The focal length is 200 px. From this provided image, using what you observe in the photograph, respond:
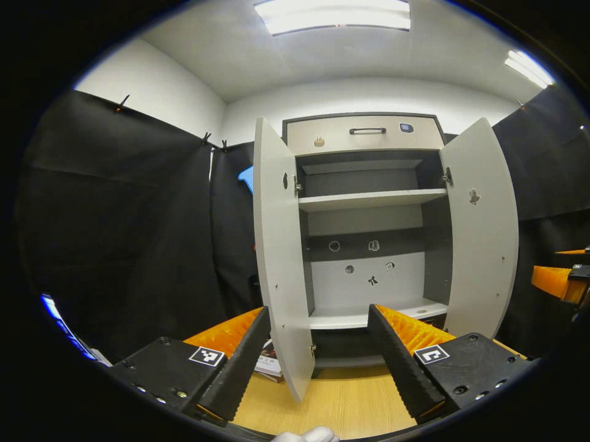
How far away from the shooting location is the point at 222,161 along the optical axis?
103.9cm

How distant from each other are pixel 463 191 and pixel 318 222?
1.705 feet

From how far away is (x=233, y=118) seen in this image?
4.805 feet

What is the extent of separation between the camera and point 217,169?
1021 mm

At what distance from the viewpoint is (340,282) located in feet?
2.34

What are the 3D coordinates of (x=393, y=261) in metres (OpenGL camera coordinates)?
(0.382, -0.183, -0.683)

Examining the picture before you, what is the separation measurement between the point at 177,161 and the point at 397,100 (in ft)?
5.49

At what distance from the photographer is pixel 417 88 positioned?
115.2 cm

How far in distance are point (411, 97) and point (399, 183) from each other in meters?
1.30

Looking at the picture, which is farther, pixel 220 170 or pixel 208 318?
pixel 220 170

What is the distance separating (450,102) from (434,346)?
2.17m

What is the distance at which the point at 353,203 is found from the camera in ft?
1.88

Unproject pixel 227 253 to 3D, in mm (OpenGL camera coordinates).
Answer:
(-353, -186, -969)

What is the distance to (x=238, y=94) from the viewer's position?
1.49 m

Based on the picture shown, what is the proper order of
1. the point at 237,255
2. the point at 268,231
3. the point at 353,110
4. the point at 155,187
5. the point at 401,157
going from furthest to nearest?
the point at 353,110 > the point at 237,255 > the point at 155,187 > the point at 401,157 > the point at 268,231

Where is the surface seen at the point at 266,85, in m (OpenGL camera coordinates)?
(-0.324, 1.433, -1.406)

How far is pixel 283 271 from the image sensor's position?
353 millimetres

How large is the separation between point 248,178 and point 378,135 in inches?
28.41

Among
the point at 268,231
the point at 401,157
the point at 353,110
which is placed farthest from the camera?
the point at 353,110

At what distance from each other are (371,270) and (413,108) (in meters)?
1.51

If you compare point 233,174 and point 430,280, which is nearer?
point 430,280

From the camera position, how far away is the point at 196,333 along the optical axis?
2.276ft
